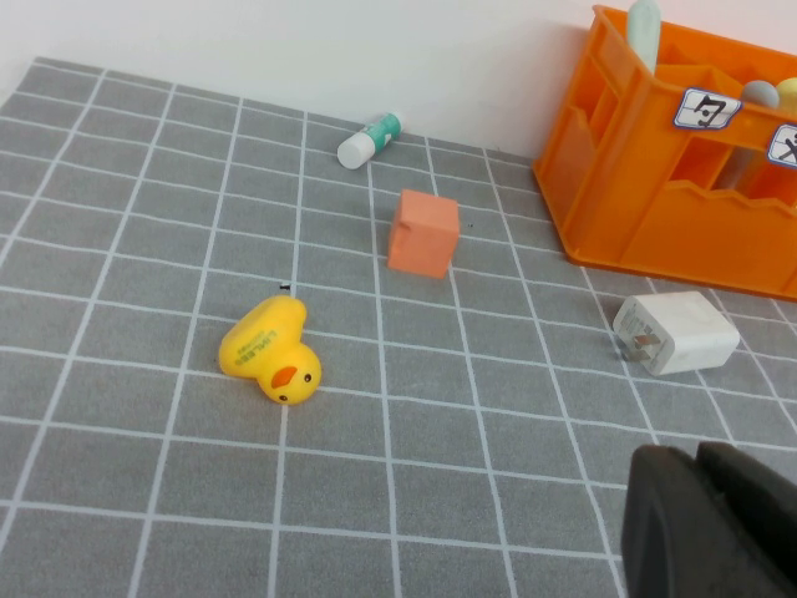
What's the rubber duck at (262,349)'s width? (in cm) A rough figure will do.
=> about 4 centimetres
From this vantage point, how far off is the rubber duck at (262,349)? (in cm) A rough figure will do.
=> about 34 centimetres
